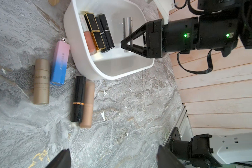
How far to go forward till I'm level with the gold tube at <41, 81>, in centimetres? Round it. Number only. 10
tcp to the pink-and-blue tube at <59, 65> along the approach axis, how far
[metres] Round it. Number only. 0.13
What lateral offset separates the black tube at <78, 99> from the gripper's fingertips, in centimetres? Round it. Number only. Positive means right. -6
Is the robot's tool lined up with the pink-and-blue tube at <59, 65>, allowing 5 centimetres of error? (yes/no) no
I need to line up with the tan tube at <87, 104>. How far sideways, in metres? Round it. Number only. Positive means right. -0.05
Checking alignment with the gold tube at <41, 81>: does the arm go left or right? left
